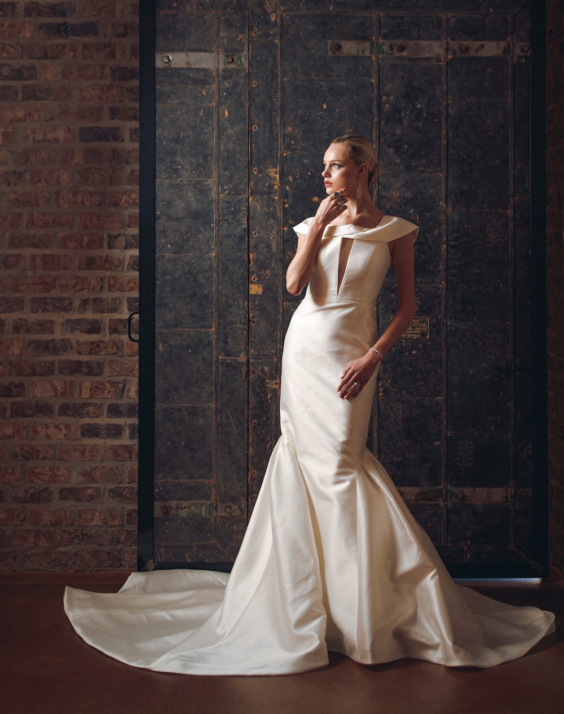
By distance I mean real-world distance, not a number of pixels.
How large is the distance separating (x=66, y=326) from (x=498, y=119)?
261 centimetres

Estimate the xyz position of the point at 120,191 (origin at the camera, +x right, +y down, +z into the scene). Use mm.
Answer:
(-890, -915, 4055)

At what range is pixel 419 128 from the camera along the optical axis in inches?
155

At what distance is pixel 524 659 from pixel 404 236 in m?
1.83

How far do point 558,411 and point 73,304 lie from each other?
274cm

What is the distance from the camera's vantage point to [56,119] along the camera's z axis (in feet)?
13.2

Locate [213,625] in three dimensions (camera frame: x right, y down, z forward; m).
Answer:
(-0.29, 1.13, 3.08)

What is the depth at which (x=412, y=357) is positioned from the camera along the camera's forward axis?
399 centimetres

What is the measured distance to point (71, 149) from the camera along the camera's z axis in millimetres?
4039

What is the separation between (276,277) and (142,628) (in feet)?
6.18

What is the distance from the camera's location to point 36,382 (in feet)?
13.5

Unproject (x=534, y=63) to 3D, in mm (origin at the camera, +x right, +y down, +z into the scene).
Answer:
(1348, -1565, 3908)

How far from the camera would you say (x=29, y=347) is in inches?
161

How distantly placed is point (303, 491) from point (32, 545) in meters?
1.91

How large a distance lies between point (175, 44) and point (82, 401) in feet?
6.58

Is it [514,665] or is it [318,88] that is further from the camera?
[318,88]

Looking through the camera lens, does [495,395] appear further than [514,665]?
Yes

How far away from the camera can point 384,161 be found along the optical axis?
3.93 meters

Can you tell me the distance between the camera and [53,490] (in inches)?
163

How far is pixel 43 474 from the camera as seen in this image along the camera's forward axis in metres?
4.12
